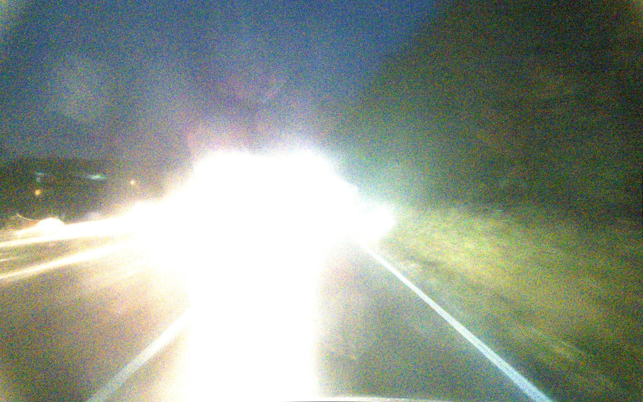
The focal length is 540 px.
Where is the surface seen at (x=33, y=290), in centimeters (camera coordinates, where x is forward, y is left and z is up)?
(880, 477, -144)

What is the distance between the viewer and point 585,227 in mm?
11017

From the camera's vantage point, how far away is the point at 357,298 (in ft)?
27.5

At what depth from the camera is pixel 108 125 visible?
105 feet

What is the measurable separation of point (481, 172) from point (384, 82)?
1589 centimetres

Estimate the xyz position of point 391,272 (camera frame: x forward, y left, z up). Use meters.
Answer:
(11.38, -1.37, -1.51)

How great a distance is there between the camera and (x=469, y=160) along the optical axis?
2316 centimetres

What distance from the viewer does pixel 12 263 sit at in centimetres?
1181

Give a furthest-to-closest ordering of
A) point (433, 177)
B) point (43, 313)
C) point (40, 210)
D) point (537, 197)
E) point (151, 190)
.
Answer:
point (40, 210) > point (433, 177) > point (151, 190) > point (537, 197) > point (43, 313)

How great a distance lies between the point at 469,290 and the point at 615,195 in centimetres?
574

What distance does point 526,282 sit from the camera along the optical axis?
9556mm

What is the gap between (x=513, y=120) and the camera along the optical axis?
17.0 meters

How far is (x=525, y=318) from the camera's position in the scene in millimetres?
7148

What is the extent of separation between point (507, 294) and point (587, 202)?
255 inches

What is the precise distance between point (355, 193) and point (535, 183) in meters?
35.3

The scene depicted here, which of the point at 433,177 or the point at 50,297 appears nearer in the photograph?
the point at 50,297

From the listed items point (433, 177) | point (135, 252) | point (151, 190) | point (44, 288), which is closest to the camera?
point (44, 288)

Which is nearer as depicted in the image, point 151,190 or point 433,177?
point 151,190

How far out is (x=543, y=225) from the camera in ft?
41.7

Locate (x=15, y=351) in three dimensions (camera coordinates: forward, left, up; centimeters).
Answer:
(546, 315, -148)

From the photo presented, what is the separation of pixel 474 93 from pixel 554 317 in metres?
15.4

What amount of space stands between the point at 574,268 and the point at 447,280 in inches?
87.2
